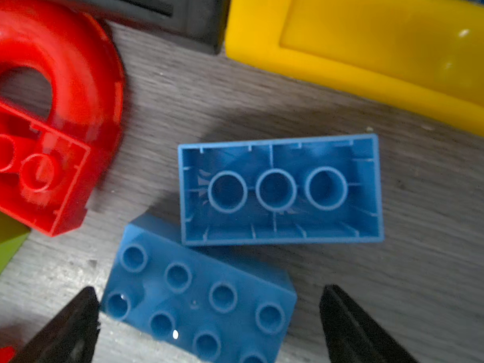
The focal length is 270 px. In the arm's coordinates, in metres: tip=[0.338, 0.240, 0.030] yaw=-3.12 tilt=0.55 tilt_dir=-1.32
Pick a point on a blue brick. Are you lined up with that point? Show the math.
Blue brick: pixel (209, 300)
Going straight down, the gripper lands at: (210, 298)
Gap right in the image ≈ 0.000 m
Gap up in the image ≈ 0.002 m
Image right, in the arm's axes = (cos(yaw), sin(yaw)) = (cos(-3.12), sin(-3.12)) = (-1.000, -0.022)
Image up, in the arm's axes = (-sin(yaw), cos(yaw)) = (0.022, -1.000)
Move = gap right · image right + gap up · image up = 0.000 · (-1.000, -0.022) + 0.002 · (0.022, -1.000) = (0.000, -0.002) m
New position = tip + move = (0.338, 0.240) + (0.000, -0.002) = (0.338, 0.238) m
Distance to move = √(0.000² + (-0.002)²) = 0.002 m
Lined up (within 0.02 m)? 0.002 < 0.02, so yes
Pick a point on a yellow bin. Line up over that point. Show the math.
Yellow bin: pixel (350, 30)
Going straight down, the gripper lands at: (210, 298)
Gap right in the image ≈ 0.040 m
Gap up in the image ≈ 0.075 m
Image right, in the arm's axes = (cos(yaw), sin(yaw)) = (cos(-3.12), sin(-3.12)) = (-1.000, -0.022)
Image up, in the arm's axes = (-sin(yaw), cos(yaw)) = (0.022, -1.000)
Move = gap right · image right + gap up · image up = 0.040 · (-1.000, -0.022) + 0.075 · (0.022, -1.000) = (-0.038, -0.076) m
New position = tip + move = (0.338, 0.240) + (-0.038, -0.076) = (0.300, 0.164) m
Distance to move = √((-0.038)² + (-0.076)²) = 0.085 m
Lined up before the move (within 0.02 m)? 0.085 ≥ 0.02, so no
